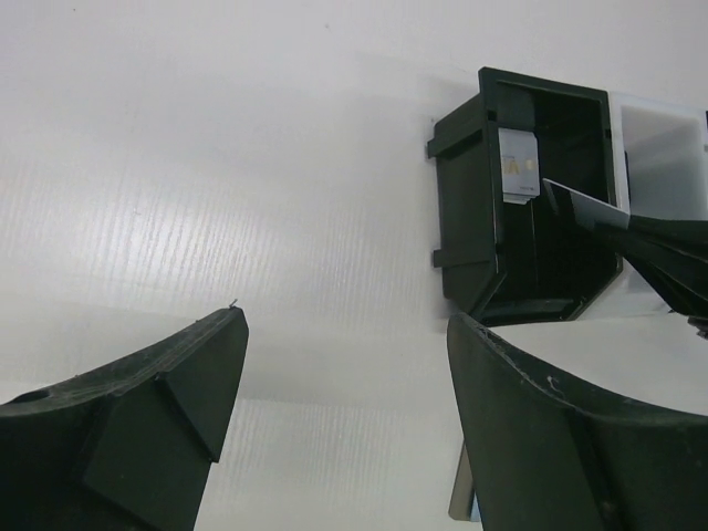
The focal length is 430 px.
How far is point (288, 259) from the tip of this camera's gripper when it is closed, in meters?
0.174

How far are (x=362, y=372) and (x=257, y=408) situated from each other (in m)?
0.081

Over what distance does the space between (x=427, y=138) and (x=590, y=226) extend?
14.7 cm

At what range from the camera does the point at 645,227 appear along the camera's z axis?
0.263 metres

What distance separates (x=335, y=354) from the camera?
32.2 cm

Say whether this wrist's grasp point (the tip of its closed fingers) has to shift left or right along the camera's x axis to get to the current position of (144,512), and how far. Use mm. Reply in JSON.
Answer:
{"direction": "left", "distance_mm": 36}

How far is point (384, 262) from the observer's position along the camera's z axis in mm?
341

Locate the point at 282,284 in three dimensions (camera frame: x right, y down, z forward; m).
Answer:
(-0.055, 0.011, 0.313)

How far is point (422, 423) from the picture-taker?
0.340 m

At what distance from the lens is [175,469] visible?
0.093 meters

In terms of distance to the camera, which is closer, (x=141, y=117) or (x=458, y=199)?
(x=141, y=117)

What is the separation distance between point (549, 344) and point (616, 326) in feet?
0.296

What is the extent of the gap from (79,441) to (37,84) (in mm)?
300

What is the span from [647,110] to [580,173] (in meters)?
0.076

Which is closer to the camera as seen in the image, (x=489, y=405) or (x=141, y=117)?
(x=489, y=405)

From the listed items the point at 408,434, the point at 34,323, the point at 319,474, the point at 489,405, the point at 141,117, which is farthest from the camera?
the point at 408,434

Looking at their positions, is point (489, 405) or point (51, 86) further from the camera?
point (51, 86)

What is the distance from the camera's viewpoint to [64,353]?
26.5cm

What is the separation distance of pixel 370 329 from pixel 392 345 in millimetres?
23

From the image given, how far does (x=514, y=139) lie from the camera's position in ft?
1.240

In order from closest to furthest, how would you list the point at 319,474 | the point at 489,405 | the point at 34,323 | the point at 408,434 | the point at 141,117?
the point at 489,405 < the point at 34,323 < the point at 141,117 < the point at 319,474 < the point at 408,434

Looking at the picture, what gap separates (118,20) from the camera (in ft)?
0.944

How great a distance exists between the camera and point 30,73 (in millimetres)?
268

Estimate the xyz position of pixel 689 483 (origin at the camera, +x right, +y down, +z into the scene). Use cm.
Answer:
(3.3, 2.2, 4.3)

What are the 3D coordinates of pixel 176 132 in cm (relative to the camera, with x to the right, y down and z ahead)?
(-12.6, -9.5, 29.5)

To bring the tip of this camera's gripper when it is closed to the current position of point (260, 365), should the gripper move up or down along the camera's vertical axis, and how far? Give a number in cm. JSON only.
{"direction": "down", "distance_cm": 5.2}

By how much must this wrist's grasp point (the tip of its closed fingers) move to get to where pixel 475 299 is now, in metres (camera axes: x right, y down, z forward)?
(0.087, 0.005, 0.154)
